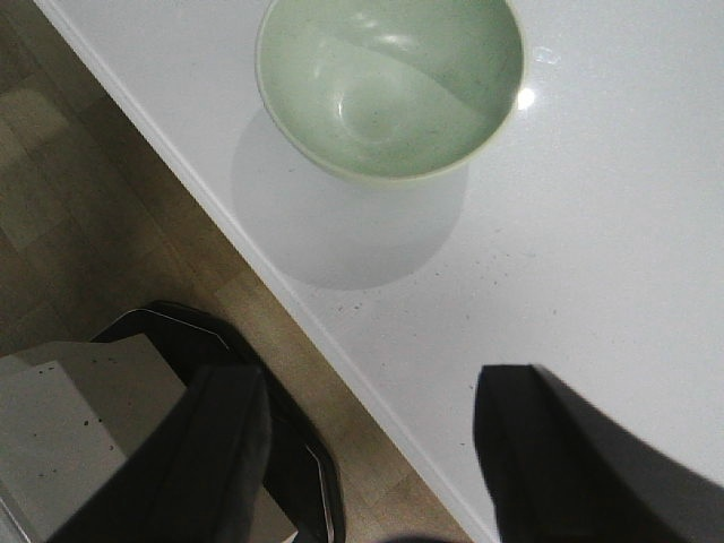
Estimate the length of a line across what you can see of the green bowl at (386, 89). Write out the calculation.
Actual size ≈ 12.1 cm
Edge pixels: (260, 89), (517, 89)
Size in pixels = 517 - 260 = 257 px
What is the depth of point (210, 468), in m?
0.083
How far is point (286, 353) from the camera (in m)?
1.130
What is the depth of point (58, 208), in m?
1.233
